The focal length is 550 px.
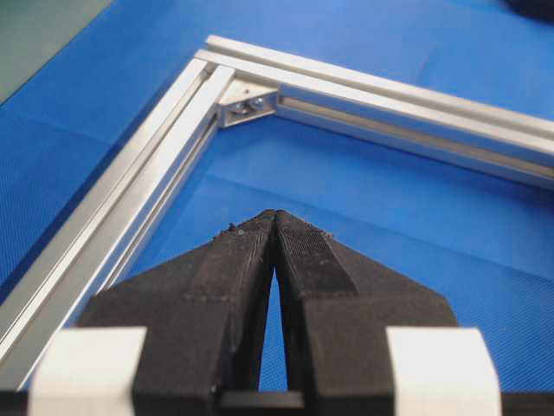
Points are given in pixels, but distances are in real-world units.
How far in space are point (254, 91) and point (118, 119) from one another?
8.6 centimetres

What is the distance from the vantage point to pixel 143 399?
64 millimetres

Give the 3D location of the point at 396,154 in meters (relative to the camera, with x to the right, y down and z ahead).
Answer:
(0.078, -0.030, 0.330)

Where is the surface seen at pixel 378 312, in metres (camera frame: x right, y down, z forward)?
(0.015, 0.015, 0.075)

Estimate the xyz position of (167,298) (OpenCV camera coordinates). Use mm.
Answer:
(-14, 14, 80)

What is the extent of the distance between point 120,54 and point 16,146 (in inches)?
4.16

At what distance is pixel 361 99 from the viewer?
315mm

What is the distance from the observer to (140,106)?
347 mm

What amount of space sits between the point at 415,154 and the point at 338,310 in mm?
271

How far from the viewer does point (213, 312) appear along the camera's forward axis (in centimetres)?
7.6

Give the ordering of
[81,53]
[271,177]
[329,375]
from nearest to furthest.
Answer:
[329,375]
[271,177]
[81,53]

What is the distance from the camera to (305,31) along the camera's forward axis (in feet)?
1.36

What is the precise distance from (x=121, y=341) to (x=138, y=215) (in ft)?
0.62

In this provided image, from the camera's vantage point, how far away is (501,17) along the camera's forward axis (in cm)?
44.8

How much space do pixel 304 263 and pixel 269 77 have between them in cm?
23.9

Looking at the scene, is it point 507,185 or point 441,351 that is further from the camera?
point 507,185

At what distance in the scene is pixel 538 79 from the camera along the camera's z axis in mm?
393

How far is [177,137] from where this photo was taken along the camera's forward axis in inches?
11.60

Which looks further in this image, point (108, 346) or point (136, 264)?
point (136, 264)

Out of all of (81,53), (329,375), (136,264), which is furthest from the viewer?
(81,53)

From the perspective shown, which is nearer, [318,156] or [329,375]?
[329,375]

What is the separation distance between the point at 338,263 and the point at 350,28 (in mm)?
358

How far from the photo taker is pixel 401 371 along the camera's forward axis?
0.07 m
